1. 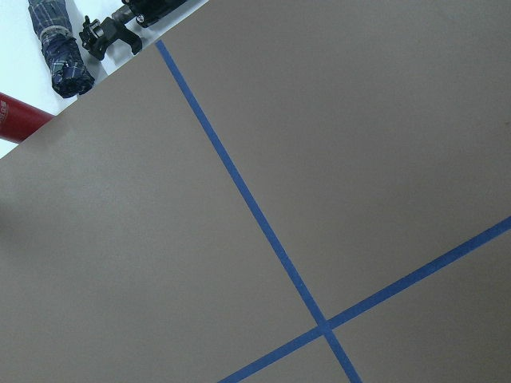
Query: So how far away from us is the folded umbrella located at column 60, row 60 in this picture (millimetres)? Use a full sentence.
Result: Relative to the camera, the folded umbrella located at column 60, row 60 sits at a depth of 567 millimeters.
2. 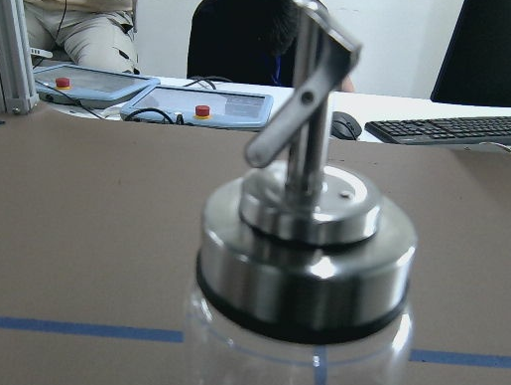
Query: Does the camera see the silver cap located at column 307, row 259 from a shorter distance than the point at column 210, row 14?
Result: Yes.
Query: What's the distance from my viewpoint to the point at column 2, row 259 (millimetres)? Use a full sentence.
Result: The distance from the camera to the point at column 2, row 259 comes out to 353 millimeters.
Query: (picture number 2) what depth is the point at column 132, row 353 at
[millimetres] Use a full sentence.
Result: The distance from the camera to the point at column 132, row 353 comes out to 278 millimeters.
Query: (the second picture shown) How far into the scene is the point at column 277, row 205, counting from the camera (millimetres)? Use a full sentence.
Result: The point at column 277, row 205 is at a depth of 98 millimeters.
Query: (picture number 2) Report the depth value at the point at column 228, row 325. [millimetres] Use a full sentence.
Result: The range from the camera to the point at column 228, row 325 is 102 millimeters.
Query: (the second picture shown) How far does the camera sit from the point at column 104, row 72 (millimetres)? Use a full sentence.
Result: From the lens, the point at column 104, row 72 is about 1194 millimeters away.
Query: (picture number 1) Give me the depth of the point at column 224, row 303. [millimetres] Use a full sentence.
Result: The z-distance from the camera to the point at column 224, row 303 is 409 millimeters.
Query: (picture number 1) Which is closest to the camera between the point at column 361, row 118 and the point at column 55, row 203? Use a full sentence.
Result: Of the point at column 361, row 118 and the point at column 55, row 203, the camera is closer to the point at column 361, row 118.
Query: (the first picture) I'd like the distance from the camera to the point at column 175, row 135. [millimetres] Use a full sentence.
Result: The depth of the point at column 175, row 135 is 451 millimeters.
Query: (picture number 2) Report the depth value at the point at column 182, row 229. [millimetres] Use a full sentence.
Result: The z-distance from the camera to the point at column 182, row 229 is 409 millimeters.
